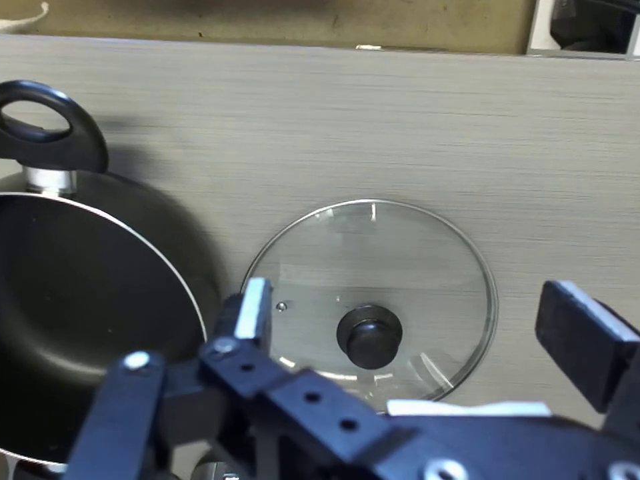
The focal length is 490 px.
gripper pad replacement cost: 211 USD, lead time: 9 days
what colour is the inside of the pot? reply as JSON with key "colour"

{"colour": "black"}

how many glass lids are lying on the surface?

There is one glass lid.

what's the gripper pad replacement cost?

The gripper pad replacement cost is 211 USD.

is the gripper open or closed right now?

It's open.

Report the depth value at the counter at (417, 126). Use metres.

0.408

